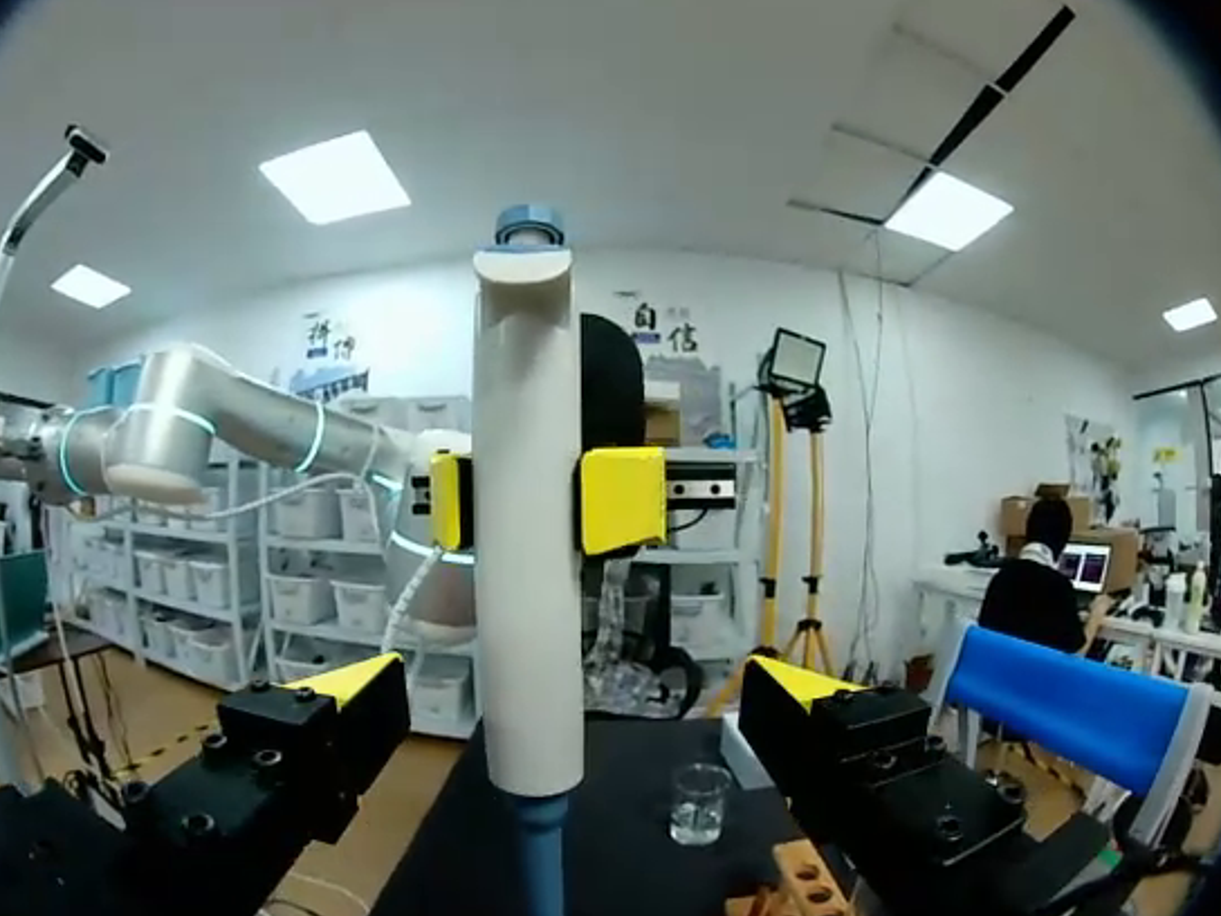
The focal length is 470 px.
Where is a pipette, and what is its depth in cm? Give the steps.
Pixel: (528, 602)
Edges: (478, 617), (581, 617)
Size in pixels = 581 - 478 = 103 px
Real size: about 2.3 cm
Distance = focal length * real size / size in pixels = 470 * 2.3 / 103 = 10.5 cm
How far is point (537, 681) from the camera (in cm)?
9.8
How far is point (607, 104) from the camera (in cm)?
133.0
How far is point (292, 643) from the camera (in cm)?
217.4
